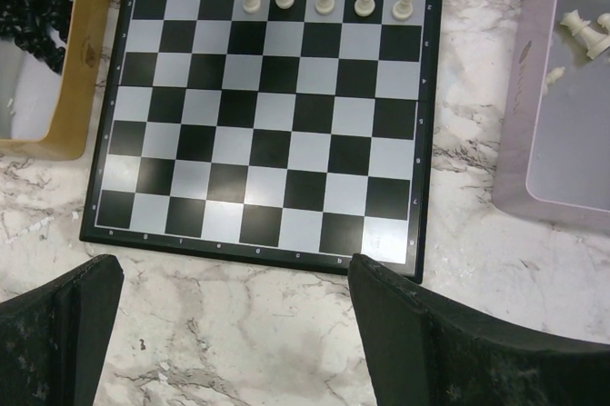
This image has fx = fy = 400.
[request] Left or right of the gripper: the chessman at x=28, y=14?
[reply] left
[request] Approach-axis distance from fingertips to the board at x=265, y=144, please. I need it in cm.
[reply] roughly 17.0 cm
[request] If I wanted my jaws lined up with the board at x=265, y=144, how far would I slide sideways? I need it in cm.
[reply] right by 2.0 cm
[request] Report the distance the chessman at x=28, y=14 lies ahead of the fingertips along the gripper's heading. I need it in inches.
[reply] roughly 12.3 in
